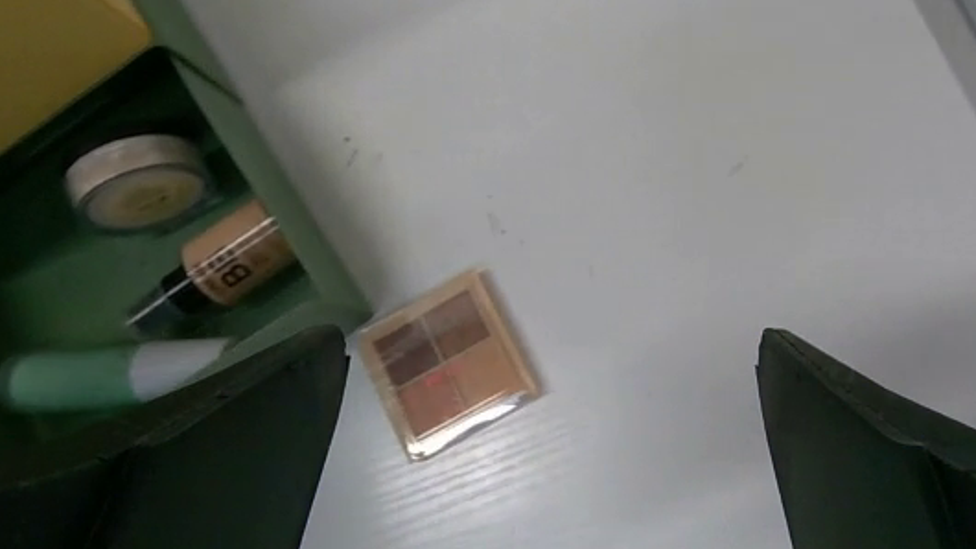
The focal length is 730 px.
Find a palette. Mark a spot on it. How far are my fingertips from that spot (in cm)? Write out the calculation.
Where the fingertips would meet: at (547, 345), depth ≈ 14.9 cm
Palette: at (446, 363), depth ≈ 33.9 cm
Ahead = object depth − fingertip depth = 33.9 − 14.9 = 19.0 cm
Right of the fingertips ≈ -5.5 cm
Down from the fingertips ≈ 3.3 cm
Distance = √(ahead² + right² + down²) = √(19.0² + (-5.5)² + 3.3²) = 20.1 cm
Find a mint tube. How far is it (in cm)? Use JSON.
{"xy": [109, 369], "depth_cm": 33.8}
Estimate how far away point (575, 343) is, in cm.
33.9
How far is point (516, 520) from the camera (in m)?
0.325
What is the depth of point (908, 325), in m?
0.319
